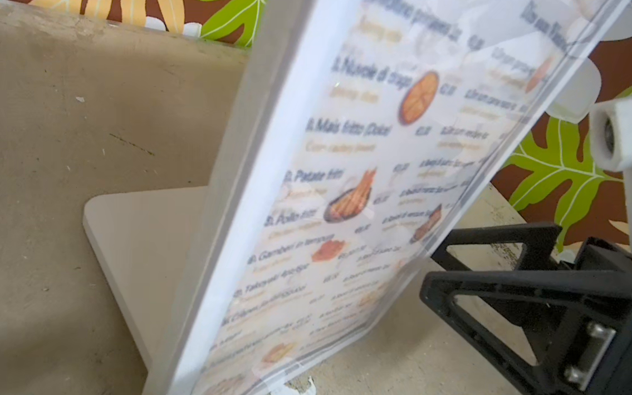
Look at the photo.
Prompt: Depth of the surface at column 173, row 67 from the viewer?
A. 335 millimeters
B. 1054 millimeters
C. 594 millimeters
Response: A

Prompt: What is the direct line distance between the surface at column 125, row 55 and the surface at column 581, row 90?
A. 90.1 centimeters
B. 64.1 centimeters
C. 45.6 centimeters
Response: B

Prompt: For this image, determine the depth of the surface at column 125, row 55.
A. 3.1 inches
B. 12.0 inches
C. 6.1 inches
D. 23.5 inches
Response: B

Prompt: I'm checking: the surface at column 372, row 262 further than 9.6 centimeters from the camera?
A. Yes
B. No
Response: A

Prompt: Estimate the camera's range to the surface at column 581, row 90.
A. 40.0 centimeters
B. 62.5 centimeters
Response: B

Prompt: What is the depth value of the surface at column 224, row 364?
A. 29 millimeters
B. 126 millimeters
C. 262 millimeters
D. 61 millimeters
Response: B

